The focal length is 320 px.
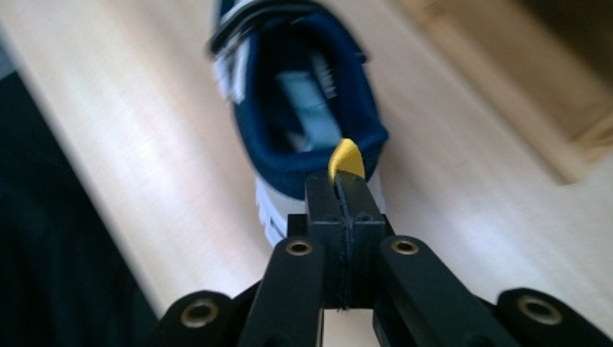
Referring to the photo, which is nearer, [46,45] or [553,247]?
[553,247]

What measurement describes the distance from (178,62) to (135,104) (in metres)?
0.05

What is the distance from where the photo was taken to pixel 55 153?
0.937ft

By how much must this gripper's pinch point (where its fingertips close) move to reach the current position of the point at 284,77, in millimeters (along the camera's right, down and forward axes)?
(-19, -50, 31)

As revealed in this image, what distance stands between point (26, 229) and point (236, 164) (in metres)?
0.18

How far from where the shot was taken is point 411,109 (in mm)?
243

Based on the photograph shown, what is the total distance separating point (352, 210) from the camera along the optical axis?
82 mm

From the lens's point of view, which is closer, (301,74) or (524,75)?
(301,74)

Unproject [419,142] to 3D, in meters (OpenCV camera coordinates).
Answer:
(0.086, -0.023, 0.237)

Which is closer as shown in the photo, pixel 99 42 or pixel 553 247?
pixel 553 247

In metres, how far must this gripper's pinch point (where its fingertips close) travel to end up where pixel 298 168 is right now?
0.02

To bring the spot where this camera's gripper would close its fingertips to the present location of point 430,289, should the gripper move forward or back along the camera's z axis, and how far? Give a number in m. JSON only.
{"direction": "back", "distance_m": 0.055}

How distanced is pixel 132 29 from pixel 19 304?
22.8 centimetres

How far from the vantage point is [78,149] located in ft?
0.77

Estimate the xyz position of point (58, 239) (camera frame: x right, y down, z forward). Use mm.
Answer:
(-200, 54, 252)

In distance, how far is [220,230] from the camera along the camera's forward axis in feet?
0.73

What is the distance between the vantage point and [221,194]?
22.7 cm

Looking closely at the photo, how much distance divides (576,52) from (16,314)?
470 mm

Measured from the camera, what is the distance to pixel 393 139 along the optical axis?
237 millimetres

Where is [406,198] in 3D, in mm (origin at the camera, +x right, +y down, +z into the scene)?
(73, 18, 227)

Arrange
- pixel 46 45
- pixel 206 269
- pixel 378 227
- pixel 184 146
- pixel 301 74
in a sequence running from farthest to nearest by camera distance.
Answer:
pixel 46 45
pixel 184 146
pixel 206 269
pixel 301 74
pixel 378 227

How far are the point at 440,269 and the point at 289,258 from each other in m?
0.03

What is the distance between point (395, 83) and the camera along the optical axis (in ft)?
0.81

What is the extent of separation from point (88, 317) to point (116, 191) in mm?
112

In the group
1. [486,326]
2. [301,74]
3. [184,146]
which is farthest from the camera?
[184,146]

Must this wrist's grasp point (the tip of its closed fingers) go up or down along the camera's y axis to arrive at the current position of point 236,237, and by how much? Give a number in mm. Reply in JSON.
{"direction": "down", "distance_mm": 39}

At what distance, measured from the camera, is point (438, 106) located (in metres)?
0.24
